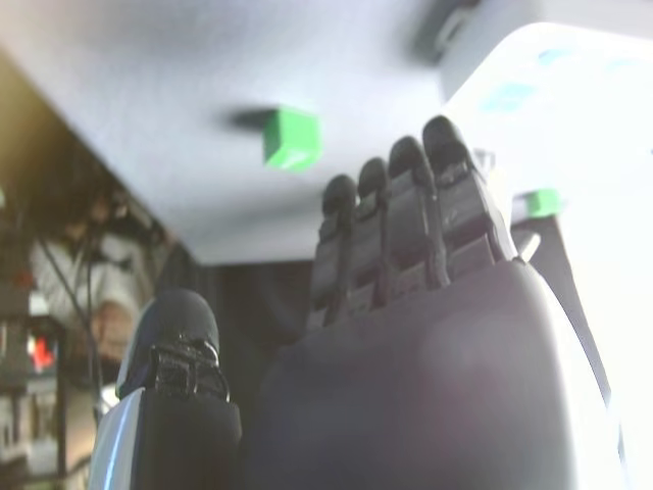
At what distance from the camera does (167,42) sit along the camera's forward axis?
16.7cm

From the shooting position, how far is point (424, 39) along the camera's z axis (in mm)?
187

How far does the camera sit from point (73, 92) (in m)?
0.19

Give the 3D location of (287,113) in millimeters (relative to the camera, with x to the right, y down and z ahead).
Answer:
(-45, -106, 241)

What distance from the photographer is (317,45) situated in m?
0.18

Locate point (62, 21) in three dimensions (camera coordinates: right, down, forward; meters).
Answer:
(-0.128, -0.107, 0.145)

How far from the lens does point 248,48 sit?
7.06 inches

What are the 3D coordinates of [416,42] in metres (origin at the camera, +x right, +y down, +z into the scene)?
(0.038, -0.124, 0.190)

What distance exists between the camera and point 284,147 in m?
0.24

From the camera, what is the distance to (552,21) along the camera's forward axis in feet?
0.47

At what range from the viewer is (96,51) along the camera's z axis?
164 millimetres

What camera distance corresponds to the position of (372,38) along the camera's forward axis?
0.18 metres
